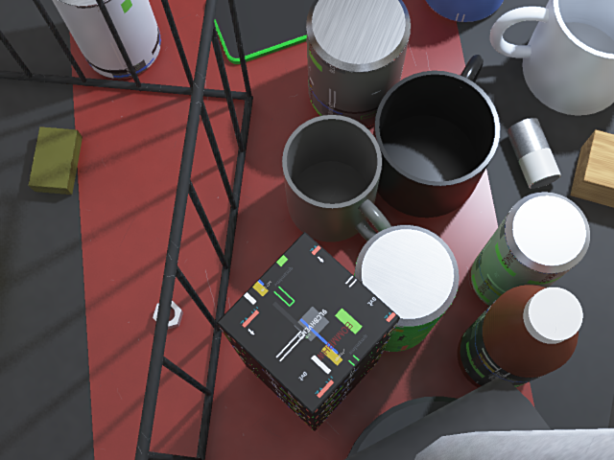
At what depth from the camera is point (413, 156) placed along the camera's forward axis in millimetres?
678

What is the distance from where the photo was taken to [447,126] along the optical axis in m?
0.69

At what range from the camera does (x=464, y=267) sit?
65.6 cm

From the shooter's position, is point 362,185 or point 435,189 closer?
point 435,189

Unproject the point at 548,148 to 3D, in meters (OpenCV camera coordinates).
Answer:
(0.189, -0.064, 0.660)

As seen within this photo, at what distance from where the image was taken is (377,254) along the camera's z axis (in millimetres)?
534

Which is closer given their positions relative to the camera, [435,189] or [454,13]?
[435,189]

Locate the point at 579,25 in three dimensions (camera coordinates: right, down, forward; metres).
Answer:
(0.230, -0.173, 0.709)

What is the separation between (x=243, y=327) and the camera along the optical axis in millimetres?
450

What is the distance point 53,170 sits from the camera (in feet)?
2.19

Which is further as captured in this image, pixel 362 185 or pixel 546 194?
pixel 362 185

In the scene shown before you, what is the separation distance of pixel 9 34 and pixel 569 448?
628 millimetres

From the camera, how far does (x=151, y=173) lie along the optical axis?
68.2cm

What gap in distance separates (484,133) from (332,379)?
279mm

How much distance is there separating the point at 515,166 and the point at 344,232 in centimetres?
15.4

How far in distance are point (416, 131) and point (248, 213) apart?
15.2 centimetres

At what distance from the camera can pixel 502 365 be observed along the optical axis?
1.723 feet
